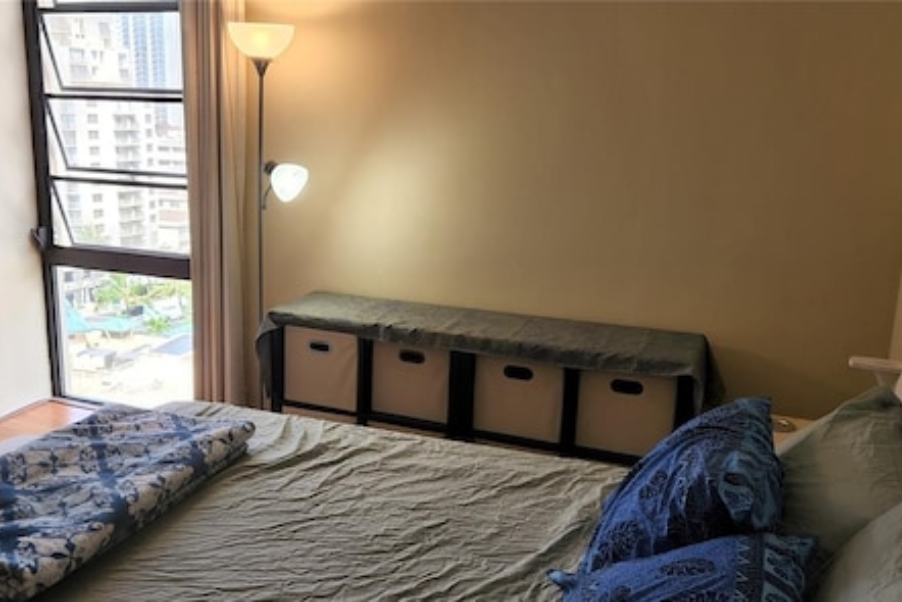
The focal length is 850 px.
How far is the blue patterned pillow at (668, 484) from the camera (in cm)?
144.4
